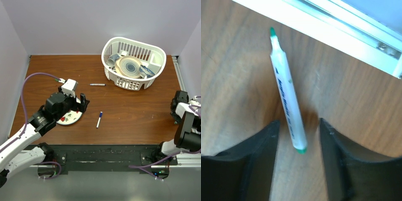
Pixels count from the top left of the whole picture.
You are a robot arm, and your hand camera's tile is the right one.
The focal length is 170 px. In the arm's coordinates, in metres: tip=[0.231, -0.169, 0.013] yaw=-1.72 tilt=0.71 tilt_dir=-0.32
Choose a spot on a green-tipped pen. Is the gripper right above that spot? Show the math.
Green-tipped pen: pixel (287, 92)
Going straight down, the gripper lands at: (297, 123)
Error right in the picture ≈ -0.009 m
Error up in the picture ≈ 0.028 m
Picture right, in the arm's axes = (cos(yaw), sin(yaw)) = (cos(-1.72), sin(-1.72)) = (-0.149, -0.989)
Picture up, in the arm's axes = (-sin(yaw), cos(yaw)) = (0.989, -0.149)
Move = error right × picture right + error up × picture up = -0.009 × (-0.149, -0.989) + 0.028 × (0.989, -0.149) = (0.029, 0.005) m
Target = tip + move = (0.231, -0.169) + (0.029, 0.005) = (0.260, -0.164) m
Distance to move = √(0.029² + 0.005²) = 0.029 m
Lined up (within 0.02 m)? 0.029 ≥ 0.02, so no
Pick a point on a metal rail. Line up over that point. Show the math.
Metal rail: pixel (342, 25)
Going straight down, the gripper lands at: (297, 123)
Error right in the picture ≈ 0.045 m
Error up in the picture ≈ 0.090 m
Picture right, in the arm's axes = (cos(yaw), sin(yaw)) = (cos(-1.72), sin(-1.72)) = (-0.149, -0.989)
Picture up, in the arm's axes = (-sin(yaw), cos(yaw)) = (0.989, -0.149)
Move = error right × picture right + error up × picture up = 0.045 × (-0.149, -0.989) + 0.090 × (0.989, -0.149) = (0.082, -0.058) m
Target = tip + move = (0.231, -0.169) + (0.082, -0.058) = (0.313, -0.227) m
Distance to move = √(0.082² + (-0.058)²) = 0.100 m
Lined up to begin with (within 0.02 m)? 0.100 ≥ 0.02, so no
